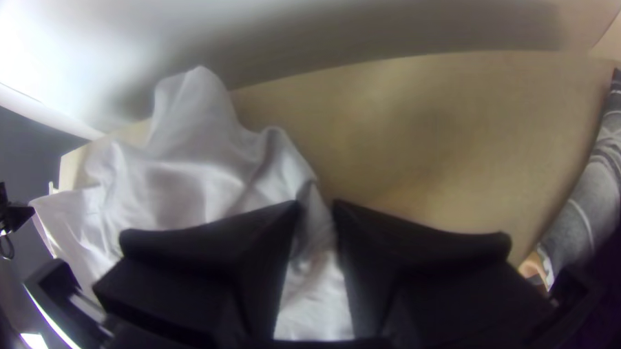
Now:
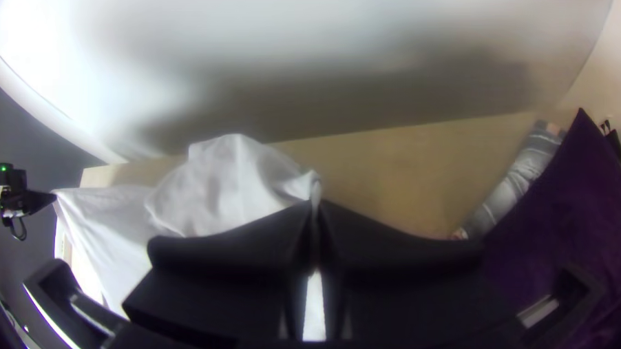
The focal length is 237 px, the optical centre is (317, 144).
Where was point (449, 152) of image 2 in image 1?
[520, 101]
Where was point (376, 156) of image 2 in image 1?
[393, 103]
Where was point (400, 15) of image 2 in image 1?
out of view
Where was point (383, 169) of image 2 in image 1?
[409, 129]
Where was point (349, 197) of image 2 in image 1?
[343, 186]
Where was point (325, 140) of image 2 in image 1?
[298, 77]
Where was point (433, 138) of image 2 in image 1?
[492, 74]
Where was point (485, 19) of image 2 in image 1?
out of view
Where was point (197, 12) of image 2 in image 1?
out of view
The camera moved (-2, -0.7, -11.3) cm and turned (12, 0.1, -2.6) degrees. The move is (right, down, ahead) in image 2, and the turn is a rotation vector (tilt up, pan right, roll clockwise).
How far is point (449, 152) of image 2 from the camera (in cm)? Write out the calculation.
Same point in image 1: (520, 101)
Lens distortion: too large to triangulate
Depth ≈ 20.7 cm
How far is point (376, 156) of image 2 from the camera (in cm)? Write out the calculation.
Same point in image 1: (393, 103)
Lens distortion: small
Without the rotation = (393, 103) rotated by (-12, -0.1, 2.6) degrees = (392, 156)
Disparity in x = 392 − 376 = 16 px
Pixels from centre = 392 − 317 = 75 px
Depth = (focal length × move right − pixels from centre × move ahead) ÷ disparity = (237 × (-2) − 75 × (-11.3)) ÷ 16 = (-474 − (-847.5)) ÷ 16 = 373.5 ÷ 16 = 23.3 cm
